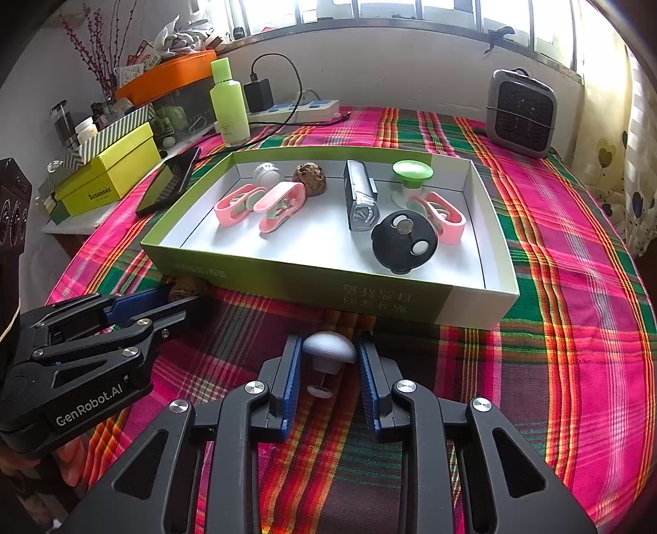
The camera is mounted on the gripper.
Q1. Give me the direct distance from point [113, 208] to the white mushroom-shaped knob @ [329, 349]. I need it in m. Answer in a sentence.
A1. It comes to 0.438 m.

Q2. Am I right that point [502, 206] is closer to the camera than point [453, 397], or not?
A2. no

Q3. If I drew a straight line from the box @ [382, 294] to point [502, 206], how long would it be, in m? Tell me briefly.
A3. Just about 0.176 m.

